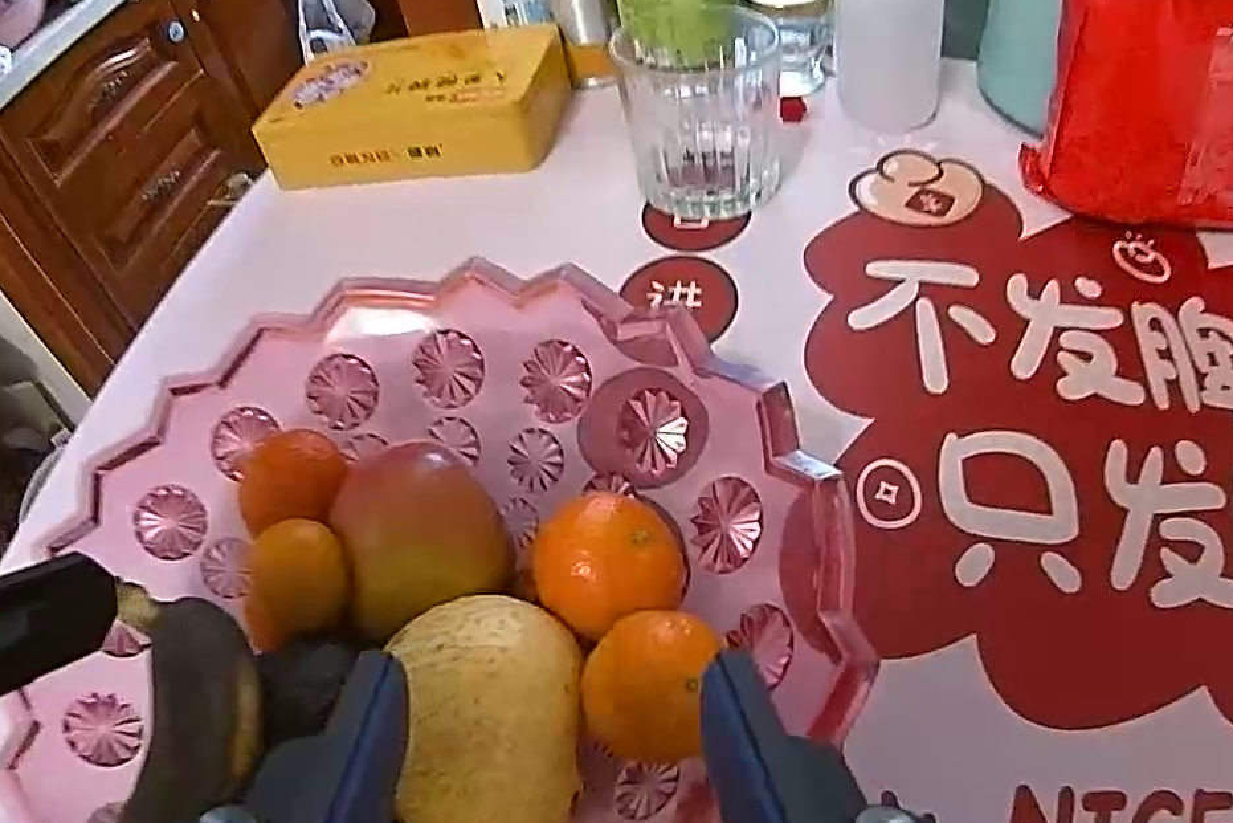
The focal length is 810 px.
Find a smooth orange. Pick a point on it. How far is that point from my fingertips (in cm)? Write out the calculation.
Where the fingertips would meet: pixel (559, 683), depth ≈ 12.9 cm
Smooth orange: pixel (295, 562), depth ≈ 24.0 cm
Ahead = object depth − fingertip depth = 24.0 − 12.9 = 11.1 cm
Right of the fingertips ≈ -8.0 cm
Down from the fingertips ≈ -0.5 cm
Total distance = √(ahead² + right² + down²) = √(11.1² + (-8.0)² + (-0.5)²) = 13.7 cm
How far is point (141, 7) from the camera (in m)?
1.106
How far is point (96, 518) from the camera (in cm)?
27.2
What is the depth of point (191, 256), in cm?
134.3
